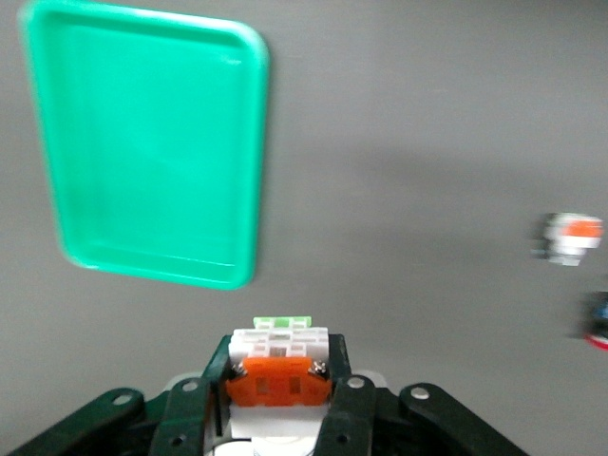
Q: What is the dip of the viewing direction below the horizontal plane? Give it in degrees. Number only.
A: 66
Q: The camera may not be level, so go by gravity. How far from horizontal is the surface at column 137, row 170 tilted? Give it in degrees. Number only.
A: 0
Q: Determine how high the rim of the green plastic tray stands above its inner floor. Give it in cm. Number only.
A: 2.8
